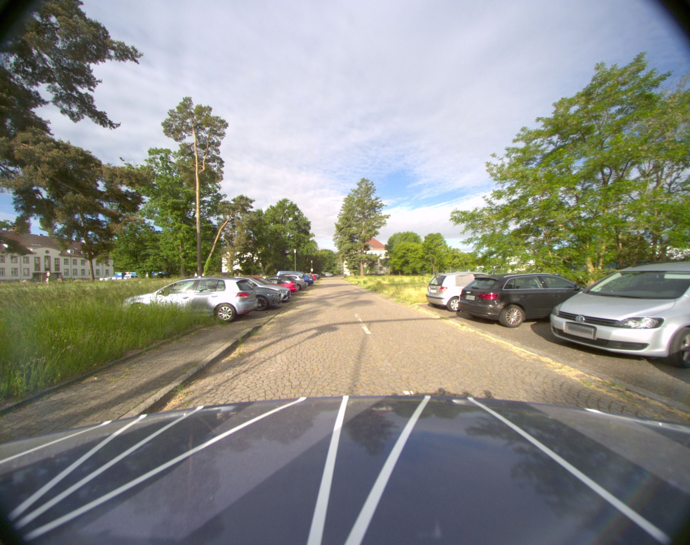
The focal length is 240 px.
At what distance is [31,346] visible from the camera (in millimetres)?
3425

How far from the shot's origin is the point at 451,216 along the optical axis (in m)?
13.0

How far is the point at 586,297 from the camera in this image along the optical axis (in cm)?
506

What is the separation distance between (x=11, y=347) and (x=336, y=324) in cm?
627

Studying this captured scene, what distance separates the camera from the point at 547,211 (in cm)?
1046

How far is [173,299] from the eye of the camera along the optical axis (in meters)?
6.38

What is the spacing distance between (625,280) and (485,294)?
258 cm

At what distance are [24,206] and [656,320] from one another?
59.2ft

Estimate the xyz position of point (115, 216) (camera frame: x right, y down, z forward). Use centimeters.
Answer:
(-763, -194, 802)

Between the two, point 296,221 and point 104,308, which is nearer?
point 104,308

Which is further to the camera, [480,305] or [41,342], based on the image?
[480,305]

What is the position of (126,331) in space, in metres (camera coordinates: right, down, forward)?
(-4.36, 1.13, 4.80)

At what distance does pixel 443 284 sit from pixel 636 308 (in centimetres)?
519

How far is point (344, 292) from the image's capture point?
64.3 ft

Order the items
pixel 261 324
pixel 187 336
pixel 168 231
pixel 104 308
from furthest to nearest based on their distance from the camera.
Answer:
pixel 168 231, pixel 261 324, pixel 187 336, pixel 104 308

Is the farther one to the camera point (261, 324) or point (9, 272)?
point (9, 272)

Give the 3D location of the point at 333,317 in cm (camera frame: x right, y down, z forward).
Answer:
(-47, 159, 906)

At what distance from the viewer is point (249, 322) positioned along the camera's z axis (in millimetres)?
8570

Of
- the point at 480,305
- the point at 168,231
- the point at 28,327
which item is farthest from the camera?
the point at 168,231

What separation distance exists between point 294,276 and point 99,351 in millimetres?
22290

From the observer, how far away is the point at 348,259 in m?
73.0

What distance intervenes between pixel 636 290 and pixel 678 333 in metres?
2.30

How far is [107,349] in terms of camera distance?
4.33 m
